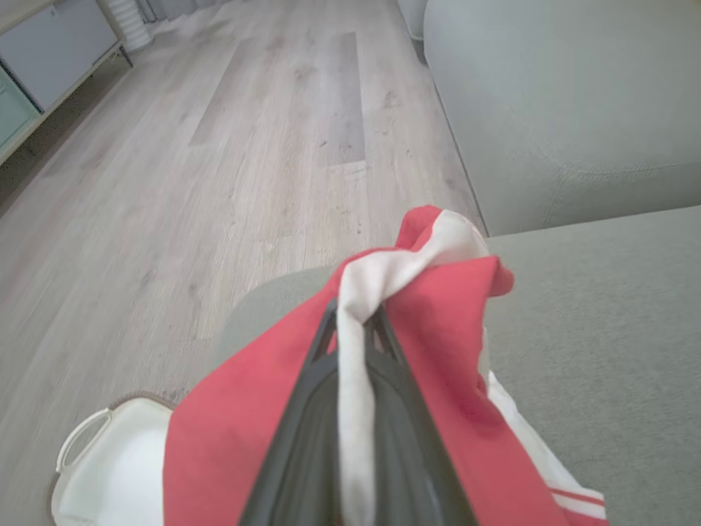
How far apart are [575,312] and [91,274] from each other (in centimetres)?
126.1

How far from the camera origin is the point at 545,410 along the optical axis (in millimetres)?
275

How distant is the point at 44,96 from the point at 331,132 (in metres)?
1.397

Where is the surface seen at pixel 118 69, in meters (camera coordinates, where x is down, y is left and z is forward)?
(-1.265, 1.514, 2.330)

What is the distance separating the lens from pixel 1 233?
1336mm

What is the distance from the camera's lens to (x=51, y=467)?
2.333 feet

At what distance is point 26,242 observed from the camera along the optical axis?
1.258 meters

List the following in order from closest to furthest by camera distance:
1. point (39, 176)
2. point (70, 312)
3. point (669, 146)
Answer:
point (669, 146) < point (70, 312) < point (39, 176)

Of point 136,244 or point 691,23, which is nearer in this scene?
point 691,23

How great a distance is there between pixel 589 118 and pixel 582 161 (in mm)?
92

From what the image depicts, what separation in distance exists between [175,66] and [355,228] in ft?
6.219

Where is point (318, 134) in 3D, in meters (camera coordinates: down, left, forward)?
(-0.482, 0.121, 1.353)

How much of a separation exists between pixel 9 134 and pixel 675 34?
2.196 meters

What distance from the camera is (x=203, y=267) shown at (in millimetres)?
1014

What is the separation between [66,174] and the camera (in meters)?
1.535

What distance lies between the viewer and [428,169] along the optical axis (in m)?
1.110

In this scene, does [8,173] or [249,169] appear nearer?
[249,169]

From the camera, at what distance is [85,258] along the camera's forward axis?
1136 mm

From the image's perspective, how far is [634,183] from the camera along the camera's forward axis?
0.490m

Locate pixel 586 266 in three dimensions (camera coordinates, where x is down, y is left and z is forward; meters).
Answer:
(0.003, -0.243, 0.361)

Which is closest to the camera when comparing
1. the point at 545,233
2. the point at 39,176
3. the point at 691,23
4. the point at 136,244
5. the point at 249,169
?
the point at 545,233

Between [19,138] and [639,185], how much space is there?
2121mm

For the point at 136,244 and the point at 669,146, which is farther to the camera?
the point at 136,244
